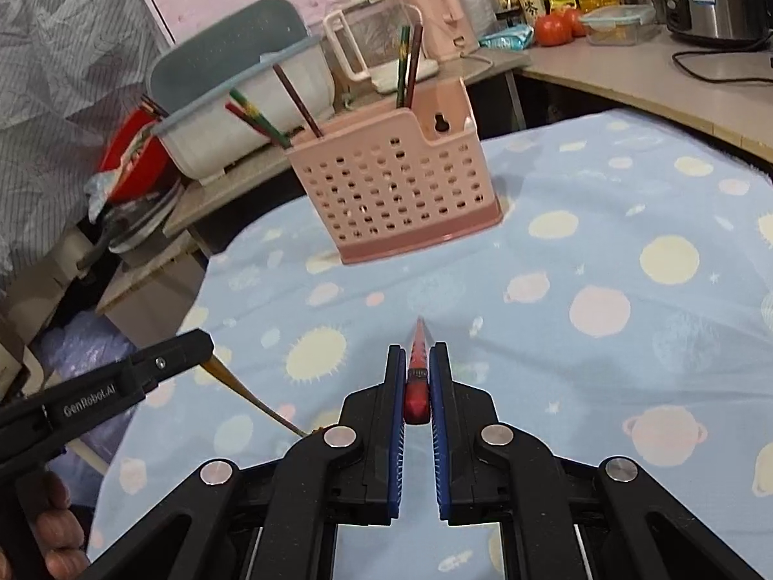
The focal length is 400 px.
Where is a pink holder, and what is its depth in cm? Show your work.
Location: (392, 179)
Edge pixels: (312, 200), (481, 147)
Apparent size = sqrt((481 - 312)**2 + (200 - 147)**2) = 177 px
Physical size ~ 17.8 cm
Depth = focal length * physical size / apparent size = 400 * 17.8 / 177 = 40.2 cm
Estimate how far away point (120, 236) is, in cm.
73.4
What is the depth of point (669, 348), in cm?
22.7
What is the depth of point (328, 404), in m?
0.29
